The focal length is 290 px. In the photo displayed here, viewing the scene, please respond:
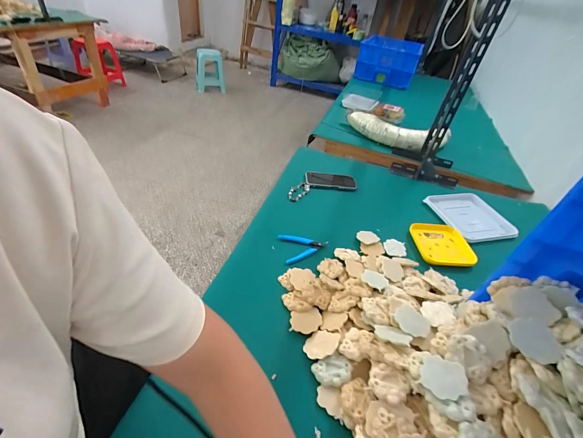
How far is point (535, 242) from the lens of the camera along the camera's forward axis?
46.2cm

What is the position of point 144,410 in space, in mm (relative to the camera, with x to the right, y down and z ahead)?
(-210, 274, 414)

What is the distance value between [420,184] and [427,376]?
776 millimetres

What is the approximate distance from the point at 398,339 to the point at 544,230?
28.2 centimetres

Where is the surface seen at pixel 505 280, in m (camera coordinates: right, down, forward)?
(0.374, 0.108, 0.510)

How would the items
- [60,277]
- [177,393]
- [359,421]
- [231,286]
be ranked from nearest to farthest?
1. [60,277]
2. [177,393]
3. [359,421]
4. [231,286]

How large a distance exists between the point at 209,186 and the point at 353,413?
6.378 feet

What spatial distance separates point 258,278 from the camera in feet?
2.156

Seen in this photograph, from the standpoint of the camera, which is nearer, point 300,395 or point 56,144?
point 56,144

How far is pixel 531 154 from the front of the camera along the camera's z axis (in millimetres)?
1485

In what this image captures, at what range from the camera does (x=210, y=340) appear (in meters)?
0.280

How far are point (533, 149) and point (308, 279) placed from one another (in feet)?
5.012

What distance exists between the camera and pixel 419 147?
122.1 centimetres

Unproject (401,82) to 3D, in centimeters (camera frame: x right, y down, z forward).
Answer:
(76.8, -95.2, 204.3)

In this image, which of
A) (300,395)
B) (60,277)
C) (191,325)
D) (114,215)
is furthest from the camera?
(300,395)

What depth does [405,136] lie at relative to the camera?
1230mm

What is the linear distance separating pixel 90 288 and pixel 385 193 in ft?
2.985

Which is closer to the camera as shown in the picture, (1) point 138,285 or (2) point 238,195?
(1) point 138,285

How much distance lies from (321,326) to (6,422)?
47.0 cm

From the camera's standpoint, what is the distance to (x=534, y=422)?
37.5 cm

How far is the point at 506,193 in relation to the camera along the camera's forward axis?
1.077 m

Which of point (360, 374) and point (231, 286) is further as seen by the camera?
point (231, 286)

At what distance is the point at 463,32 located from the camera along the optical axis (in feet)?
5.062
